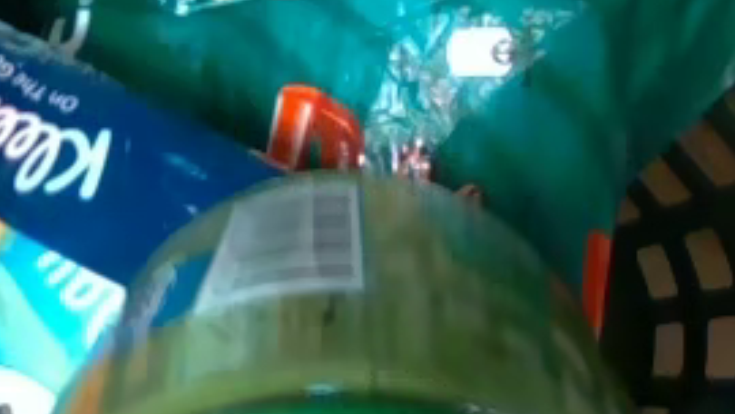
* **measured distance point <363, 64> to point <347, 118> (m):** 0.01
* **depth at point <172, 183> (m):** 0.14
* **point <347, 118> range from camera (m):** 0.17
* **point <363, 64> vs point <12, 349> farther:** point <363, 64>
